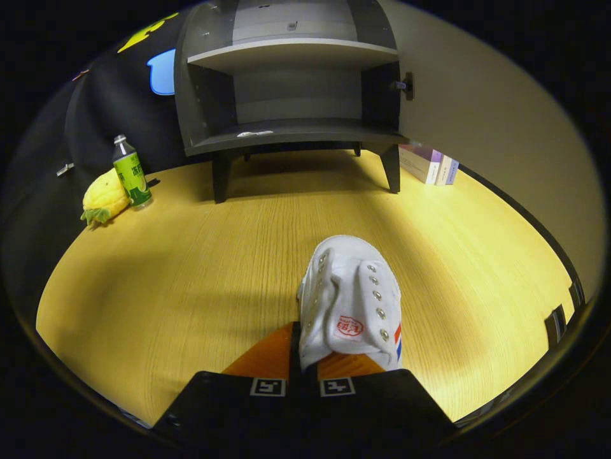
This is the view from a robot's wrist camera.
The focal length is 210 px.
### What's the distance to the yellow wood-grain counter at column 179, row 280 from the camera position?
21.6 centimeters

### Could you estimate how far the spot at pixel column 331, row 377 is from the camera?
6.9 centimeters

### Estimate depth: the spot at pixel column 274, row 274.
22.7 centimeters

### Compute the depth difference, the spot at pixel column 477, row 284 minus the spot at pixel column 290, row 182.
-23.2 centimeters

